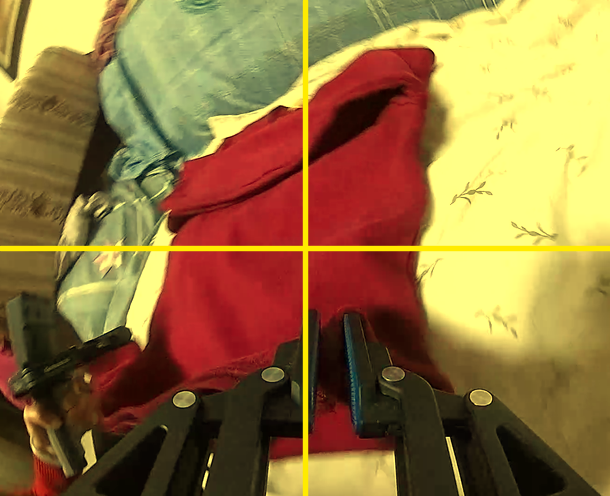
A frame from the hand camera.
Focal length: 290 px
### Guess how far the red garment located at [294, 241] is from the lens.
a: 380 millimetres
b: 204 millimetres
b

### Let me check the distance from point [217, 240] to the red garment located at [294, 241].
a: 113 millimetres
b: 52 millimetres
a

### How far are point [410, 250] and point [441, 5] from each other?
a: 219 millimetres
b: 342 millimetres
b

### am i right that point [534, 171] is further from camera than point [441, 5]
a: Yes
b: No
b

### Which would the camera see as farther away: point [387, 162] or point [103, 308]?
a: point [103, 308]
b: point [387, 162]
a

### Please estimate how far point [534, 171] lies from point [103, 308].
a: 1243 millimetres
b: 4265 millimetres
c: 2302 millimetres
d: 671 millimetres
d

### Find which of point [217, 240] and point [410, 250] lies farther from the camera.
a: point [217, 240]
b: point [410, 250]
a

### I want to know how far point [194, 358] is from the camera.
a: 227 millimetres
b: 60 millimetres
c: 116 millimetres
a

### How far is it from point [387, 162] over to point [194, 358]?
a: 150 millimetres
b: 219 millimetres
b

